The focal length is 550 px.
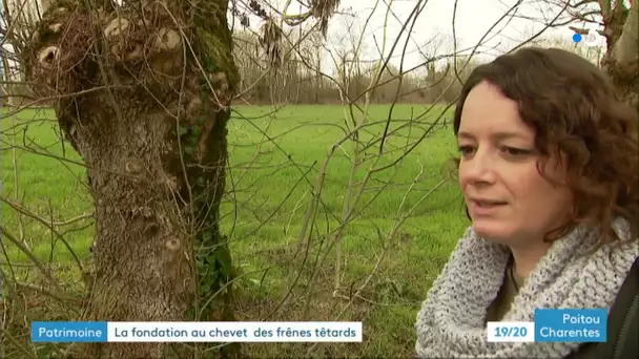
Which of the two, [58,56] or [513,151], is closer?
[513,151]

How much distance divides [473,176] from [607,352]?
310 mm

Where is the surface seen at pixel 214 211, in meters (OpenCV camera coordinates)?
(-0.37, 0.11, 1.96)

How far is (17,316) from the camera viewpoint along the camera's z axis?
1.99 meters

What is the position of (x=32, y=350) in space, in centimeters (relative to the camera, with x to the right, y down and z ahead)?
(-97, 57, 186)

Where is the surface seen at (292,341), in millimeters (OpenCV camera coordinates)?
(-79, 480, 1639)

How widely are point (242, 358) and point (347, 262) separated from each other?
0.55 metres

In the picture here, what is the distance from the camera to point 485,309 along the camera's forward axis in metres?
0.98

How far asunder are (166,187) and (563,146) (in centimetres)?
132

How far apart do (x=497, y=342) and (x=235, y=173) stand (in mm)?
1435

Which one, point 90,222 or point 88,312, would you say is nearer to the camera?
point 88,312

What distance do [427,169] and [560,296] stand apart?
1378mm

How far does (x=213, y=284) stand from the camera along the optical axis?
77.8 inches

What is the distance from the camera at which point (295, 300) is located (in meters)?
1.83

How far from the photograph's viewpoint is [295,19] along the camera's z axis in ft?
6.06

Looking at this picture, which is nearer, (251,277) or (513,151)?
(513,151)

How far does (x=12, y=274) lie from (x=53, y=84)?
731mm

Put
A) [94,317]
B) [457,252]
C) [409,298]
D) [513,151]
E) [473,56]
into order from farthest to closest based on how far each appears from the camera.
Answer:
[409,298]
[94,317]
[473,56]
[457,252]
[513,151]

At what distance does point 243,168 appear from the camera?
6.93 ft

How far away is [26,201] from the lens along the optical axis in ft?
7.83

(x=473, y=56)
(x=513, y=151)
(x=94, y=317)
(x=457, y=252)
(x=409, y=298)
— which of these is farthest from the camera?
(x=409, y=298)

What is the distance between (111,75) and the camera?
1.75 m

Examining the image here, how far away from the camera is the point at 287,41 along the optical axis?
1.84 meters
